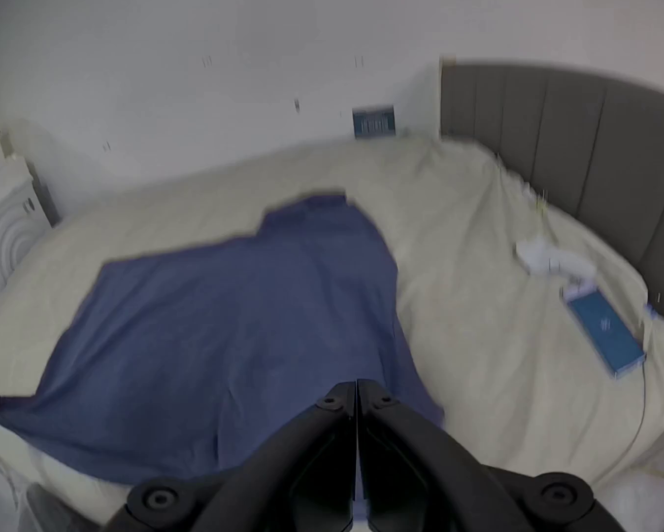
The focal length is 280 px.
**I want to know how far pixel (411,440) is from the camera.**
6.3 cm.

**By how much does the camera's distance to pixel (500,161) exceed its distance to pixel (305,428)?**
51.0 cm.

**Estimate the true distance between pixel (411,440) and pixel (500,161).**
72.3 cm.

**Tell me the distance from the viewpoint to pixel (463,44).**
83.9 cm.

**Which sits in front relative to the camera, pixel (535,419) or pixel (260,174)?**
Pixel (535,419).

**How far is pixel (272,110) from where the picture was taken?**
102.1 cm.

